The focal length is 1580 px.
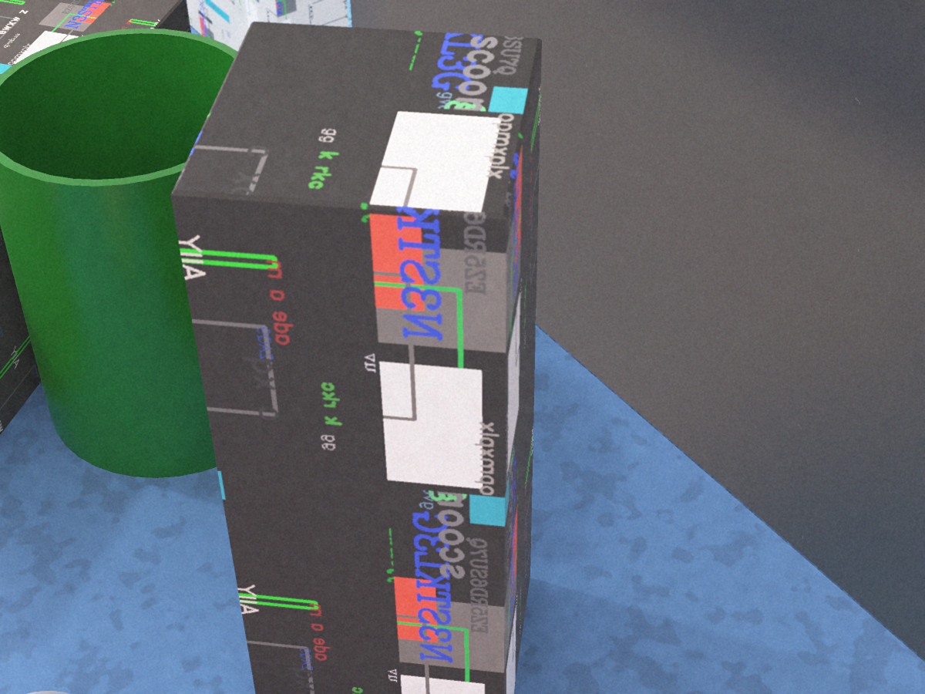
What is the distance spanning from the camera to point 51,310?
468 millimetres

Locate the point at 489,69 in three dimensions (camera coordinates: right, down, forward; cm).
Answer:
(0.6, -6.0, 34.0)

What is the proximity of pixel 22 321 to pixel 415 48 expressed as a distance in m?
0.23

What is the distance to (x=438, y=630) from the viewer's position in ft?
1.27

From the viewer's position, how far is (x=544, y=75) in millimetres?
691

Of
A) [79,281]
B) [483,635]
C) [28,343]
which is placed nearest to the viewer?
[483,635]

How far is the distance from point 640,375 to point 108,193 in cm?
35.0

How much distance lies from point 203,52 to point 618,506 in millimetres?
190

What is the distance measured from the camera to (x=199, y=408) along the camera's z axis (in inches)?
19.28

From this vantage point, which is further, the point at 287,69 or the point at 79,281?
the point at 79,281

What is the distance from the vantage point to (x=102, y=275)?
1.476ft

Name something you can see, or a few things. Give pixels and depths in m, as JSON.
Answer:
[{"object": "mug", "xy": [109, 239], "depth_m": 0.441}]

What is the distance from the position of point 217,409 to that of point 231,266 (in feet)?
0.14

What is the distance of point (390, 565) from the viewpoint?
374 millimetres

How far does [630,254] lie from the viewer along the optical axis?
69.1 cm

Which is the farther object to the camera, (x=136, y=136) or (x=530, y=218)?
(x=136, y=136)

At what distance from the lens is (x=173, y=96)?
1.650ft

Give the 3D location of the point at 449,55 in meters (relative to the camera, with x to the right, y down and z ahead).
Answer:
(-0.003, -0.063, 0.344)
